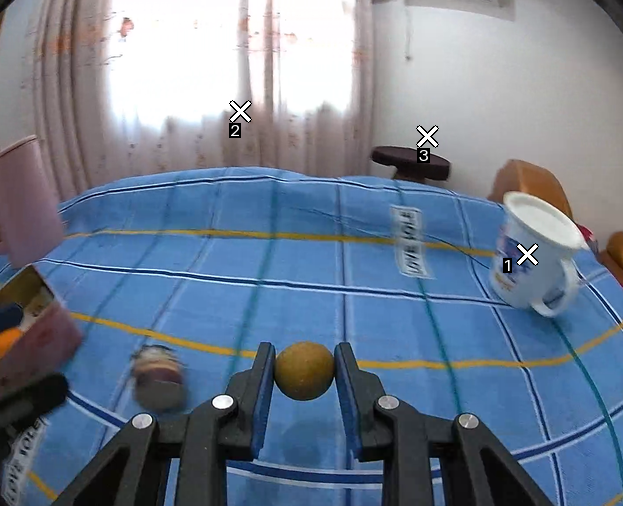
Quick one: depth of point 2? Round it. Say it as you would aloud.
One hundred nineteen centimetres

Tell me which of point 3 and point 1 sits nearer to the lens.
Point 1

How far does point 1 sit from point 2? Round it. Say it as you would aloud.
One hundred thirty-five centimetres

